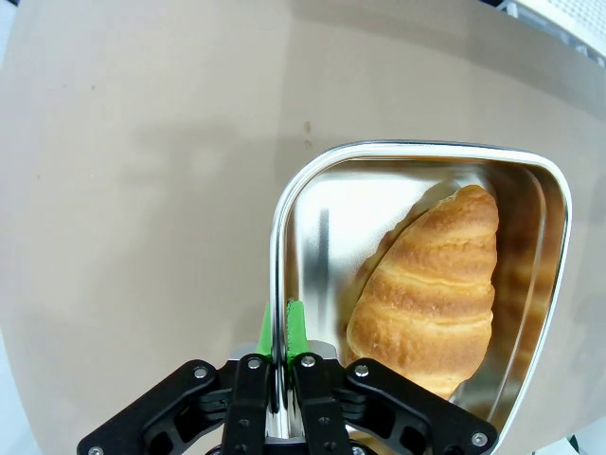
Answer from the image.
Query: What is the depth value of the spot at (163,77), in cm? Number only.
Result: 25.2
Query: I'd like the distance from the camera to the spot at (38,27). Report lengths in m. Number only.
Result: 0.227
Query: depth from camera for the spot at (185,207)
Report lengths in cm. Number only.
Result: 27.0
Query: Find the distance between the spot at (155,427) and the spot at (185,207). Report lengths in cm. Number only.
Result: 21.0
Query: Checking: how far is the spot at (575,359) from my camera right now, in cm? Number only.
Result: 34.1
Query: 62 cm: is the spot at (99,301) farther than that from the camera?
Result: no
